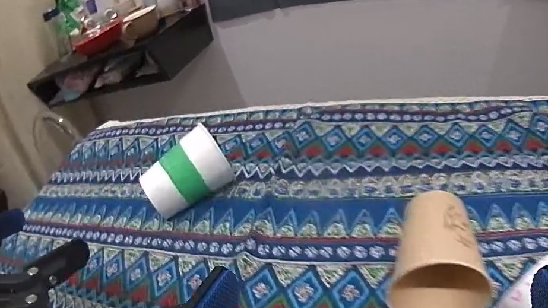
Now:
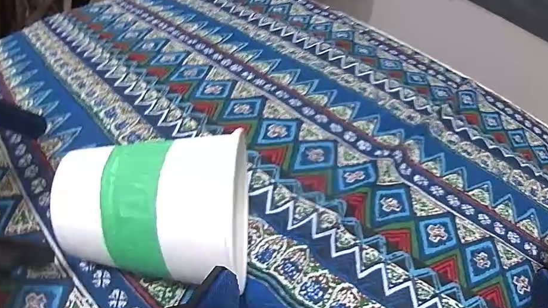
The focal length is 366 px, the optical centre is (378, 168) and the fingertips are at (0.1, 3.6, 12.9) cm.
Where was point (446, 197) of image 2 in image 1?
[305, 253]
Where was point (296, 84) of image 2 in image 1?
[163, 224]
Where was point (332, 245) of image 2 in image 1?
out of view
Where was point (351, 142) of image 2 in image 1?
[216, 252]
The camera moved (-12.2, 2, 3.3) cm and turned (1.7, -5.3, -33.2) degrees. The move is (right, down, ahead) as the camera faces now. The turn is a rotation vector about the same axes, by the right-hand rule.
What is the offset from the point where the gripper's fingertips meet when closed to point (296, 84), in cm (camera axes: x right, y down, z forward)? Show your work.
Match in image 1: (163, 224)
Lens distortion: too large to triangulate
Depth ≈ 32.7 cm
Right of the camera ≈ -7.6 cm
Down from the camera ≈ -7.8 cm
Offset = (right, down, depth) − fingertips = (-7.6, -7.8, 32.7) − (0.1, 3.6, 12.9) = (-7.7, -11.4, 19.8) cm
Between the fingers? no
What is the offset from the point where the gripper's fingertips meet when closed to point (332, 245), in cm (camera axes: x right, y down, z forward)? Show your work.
Match in image 1: out of view, so can't triangulate
Depth ≈ 20.9 cm
Right of the camera = (x − centre x) × depth ÷ focal length = (332 − 378) × 20.9 ÷ 366 = -2.6 cm
Down from the camera = (y − centre y) × depth ÷ focal length = (245 − 168) × 20.9 ÷ 366 = 4.4 cm
Offset = (right, down, depth) − fingertips = (-2.6, 4.4, 20.9) − (0.1, 3.6, 12.9) = (-2.7, 0.8, 8.0) cm
Between the fingers? no
